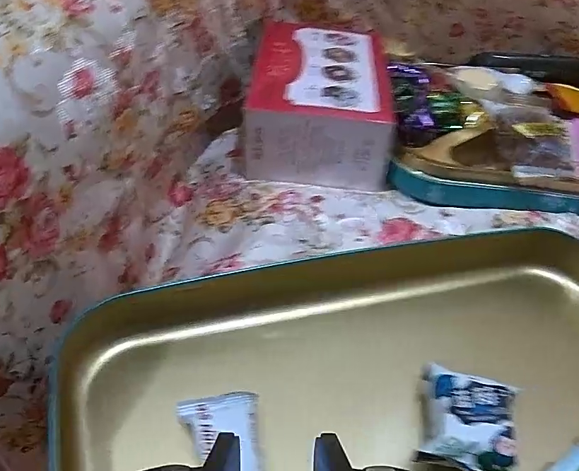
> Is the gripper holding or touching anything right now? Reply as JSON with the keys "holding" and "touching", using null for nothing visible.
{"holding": null, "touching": null}
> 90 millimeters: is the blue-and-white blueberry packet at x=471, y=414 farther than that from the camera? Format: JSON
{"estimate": true}
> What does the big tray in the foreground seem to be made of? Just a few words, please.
Shiny metal, probably tin
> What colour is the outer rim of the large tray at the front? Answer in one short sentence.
The rim of the large tray is teal blue.
